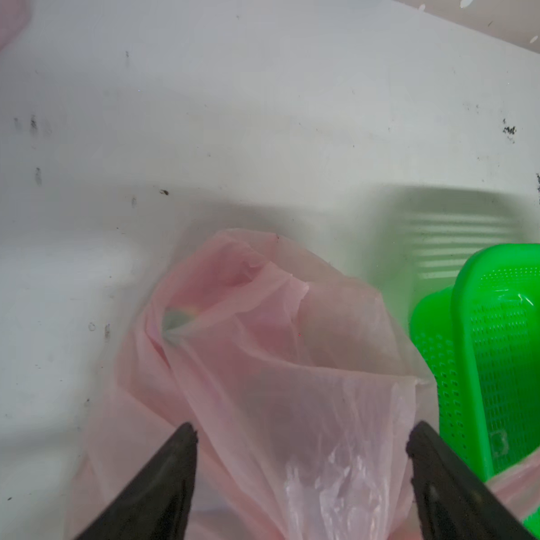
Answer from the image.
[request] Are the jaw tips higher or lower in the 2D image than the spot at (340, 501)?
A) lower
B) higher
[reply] B
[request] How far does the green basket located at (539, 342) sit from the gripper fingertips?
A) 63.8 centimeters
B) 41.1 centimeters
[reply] B
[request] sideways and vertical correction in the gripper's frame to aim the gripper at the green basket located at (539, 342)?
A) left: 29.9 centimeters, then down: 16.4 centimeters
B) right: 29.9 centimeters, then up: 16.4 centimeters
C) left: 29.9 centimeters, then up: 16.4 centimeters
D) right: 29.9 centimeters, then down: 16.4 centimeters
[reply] D
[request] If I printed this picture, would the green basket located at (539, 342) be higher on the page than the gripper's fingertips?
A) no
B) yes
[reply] B
